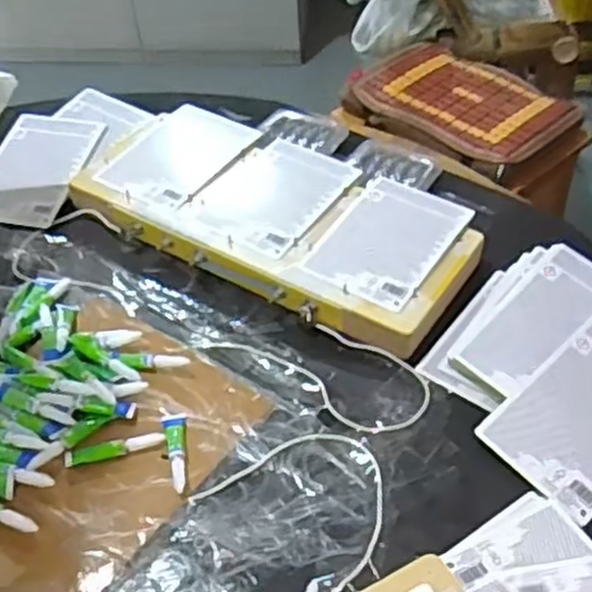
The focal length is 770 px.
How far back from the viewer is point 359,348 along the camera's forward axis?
73.0 cm

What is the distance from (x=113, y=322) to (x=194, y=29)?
1986 mm

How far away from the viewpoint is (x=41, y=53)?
8.768ft

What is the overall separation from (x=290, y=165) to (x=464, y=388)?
1.102 ft

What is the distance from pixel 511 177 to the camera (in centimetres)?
119.4

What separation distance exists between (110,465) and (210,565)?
12.3 cm

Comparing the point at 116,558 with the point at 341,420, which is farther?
the point at 341,420

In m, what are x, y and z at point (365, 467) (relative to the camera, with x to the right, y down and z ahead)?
(0.058, 0.144, 0.634)

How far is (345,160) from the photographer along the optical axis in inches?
35.77

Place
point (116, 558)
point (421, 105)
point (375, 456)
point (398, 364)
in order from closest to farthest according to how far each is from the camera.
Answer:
point (116, 558), point (375, 456), point (398, 364), point (421, 105)

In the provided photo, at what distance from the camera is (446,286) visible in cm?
74.1

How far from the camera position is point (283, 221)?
80.4cm

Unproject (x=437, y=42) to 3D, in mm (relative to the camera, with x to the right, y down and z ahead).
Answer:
(271, -480, 1503)

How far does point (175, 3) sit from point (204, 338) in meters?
2.009

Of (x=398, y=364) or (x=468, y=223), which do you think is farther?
(x=468, y=223)

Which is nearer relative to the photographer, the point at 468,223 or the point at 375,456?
the point at 375,456

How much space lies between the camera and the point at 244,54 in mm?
2585

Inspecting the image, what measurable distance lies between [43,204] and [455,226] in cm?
44.9

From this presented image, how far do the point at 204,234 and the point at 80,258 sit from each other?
5.56 inches

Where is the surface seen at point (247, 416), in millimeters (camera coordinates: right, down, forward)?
(-43, 107, 675)

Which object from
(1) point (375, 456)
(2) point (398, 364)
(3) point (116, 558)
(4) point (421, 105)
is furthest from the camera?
(4) point (421, 105)

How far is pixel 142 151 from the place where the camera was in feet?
2.940

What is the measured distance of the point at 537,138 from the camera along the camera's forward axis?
3.936 ft
